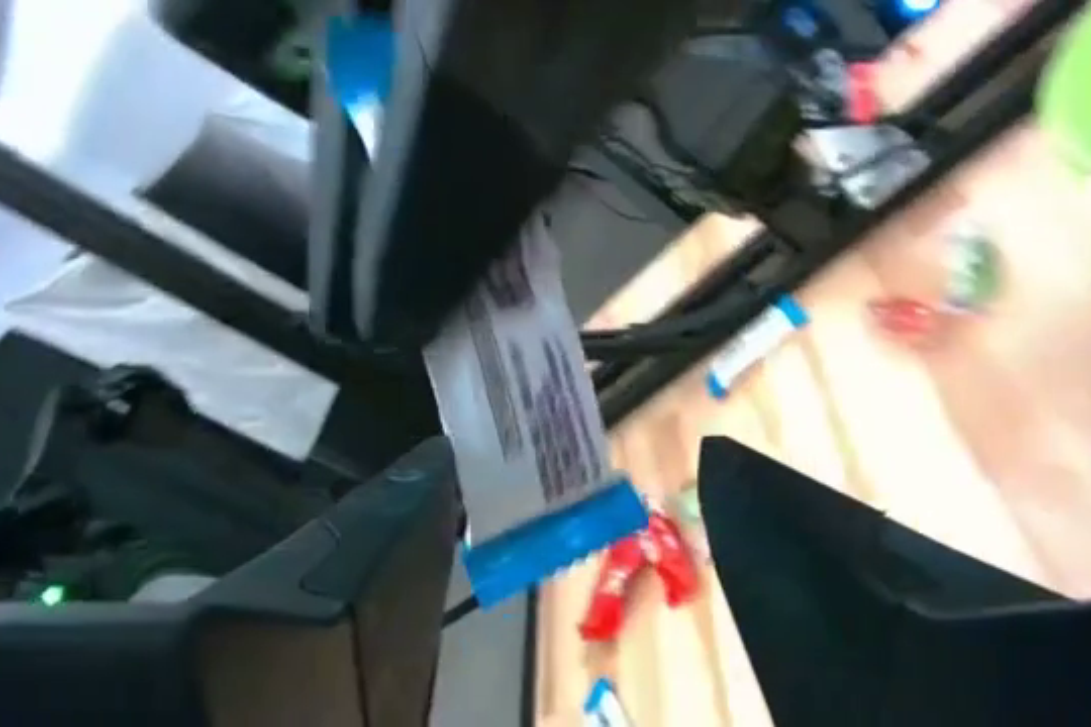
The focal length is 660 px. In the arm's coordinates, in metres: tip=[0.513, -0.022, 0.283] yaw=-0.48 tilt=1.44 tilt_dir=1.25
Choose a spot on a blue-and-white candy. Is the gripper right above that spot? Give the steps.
Blue-and-white candy: at (534, 394)
Spot straight below the gripper: (596, 471)
Error right in the image ≈ 0.003 m
Error up in the image ≈ 0.005 m
Image right, in the arm's axes = (cos(yaw), sin(yaw)) = (cos(-0.48), sin(-0.48)) = (0.887, -0.462)
Image up, in the arm's axes = (-sin(yaw), cos(yaw)) = (0.462, 0.887)
Move = error right * image right + error up * image up = 0.003 * (0.887, -0.462) + 0.005 * (0.462, 0.887) = (0.005, 0.003) m
Goal = tip + move = (0.513, -0.022) + (0.005, 0.003) = (0.518, -0.019) m
Length of the move = sqrt(0.005^2 + 0.003^2) = 0.006 m
Lined up (within 0.02 m)? 0.006 < 0.02, so yes
